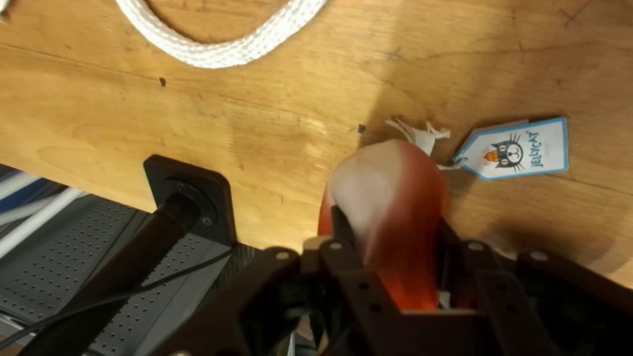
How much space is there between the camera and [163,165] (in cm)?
29.4

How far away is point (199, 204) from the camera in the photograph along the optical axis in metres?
0.301

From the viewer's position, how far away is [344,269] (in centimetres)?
10.8

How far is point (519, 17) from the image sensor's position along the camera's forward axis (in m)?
0.156

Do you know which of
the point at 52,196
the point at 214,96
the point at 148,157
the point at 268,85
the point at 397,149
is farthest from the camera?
the point at 52,196

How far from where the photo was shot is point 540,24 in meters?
0.155

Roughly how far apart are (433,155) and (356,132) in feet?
0.154

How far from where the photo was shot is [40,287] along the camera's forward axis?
2.855 feet

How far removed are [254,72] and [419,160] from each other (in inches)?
4.47

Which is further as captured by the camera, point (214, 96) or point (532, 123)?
point (214, 96)

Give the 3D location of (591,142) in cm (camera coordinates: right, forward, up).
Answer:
(13.4, 17.7, 1.9)

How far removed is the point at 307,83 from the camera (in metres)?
0.211

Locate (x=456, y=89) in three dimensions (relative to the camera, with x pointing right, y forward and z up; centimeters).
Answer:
(7.0, 18.4, 4.6)

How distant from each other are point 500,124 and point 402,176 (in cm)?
7.0

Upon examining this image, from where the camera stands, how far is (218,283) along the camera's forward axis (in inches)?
42.77

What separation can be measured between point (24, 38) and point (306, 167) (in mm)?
229

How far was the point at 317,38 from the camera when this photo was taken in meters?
0.192

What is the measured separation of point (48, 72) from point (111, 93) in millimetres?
58

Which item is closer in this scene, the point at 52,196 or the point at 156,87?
the point at 156,87

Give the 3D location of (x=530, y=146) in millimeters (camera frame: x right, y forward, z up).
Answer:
(110, 187, 17)

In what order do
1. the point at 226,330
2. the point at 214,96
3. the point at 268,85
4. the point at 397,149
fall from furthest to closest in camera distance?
1. the point at 214,96
2. the point at 268,85
3. the point at 397,149
4. the point at 226,330

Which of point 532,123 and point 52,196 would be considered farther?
point 52,196
